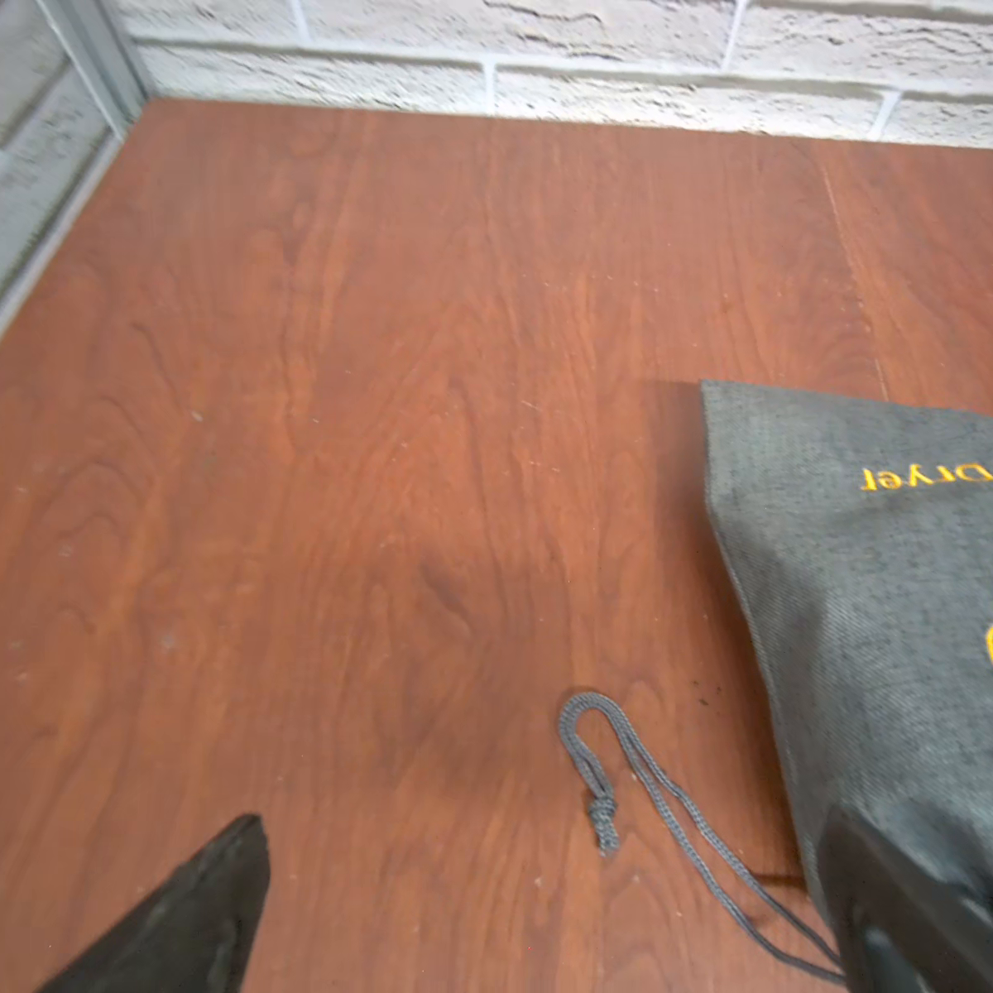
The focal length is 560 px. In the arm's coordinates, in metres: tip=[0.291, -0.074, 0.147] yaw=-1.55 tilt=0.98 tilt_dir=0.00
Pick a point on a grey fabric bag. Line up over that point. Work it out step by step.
Grey fabric bag: pixel (961, 556)
Where the gripper would land: (537, 838)
Offset right in the picture: about 0.158 m
Offset up in the picture: about 0.086 m
Picture right, in the arm's axes = (cos(yaw), sin(yaw)) = (cos(-1.55), sin(-1.55)) = (0.021, -1.000)
Picture up, in the arm's axes = (-sin(yaw), cos(yaw)) = (1.000, 0.021)
Move = offset right * picture right + offset up * picture up = 0.158 * (0.021, -1.000) + 0.086 * (1.000, 0.021) = (0.089, -0.156) m
Goal = tip + move = (0.291, -0.074) + (0.089, -0.156) = (0.380, -0.230) m
Length of the move = sqrt(0.089^2 + (-0.156)^2) = 0.180 m
Lined up to begin with (within 0.02 m)? 0.180 >= 0.02, so no
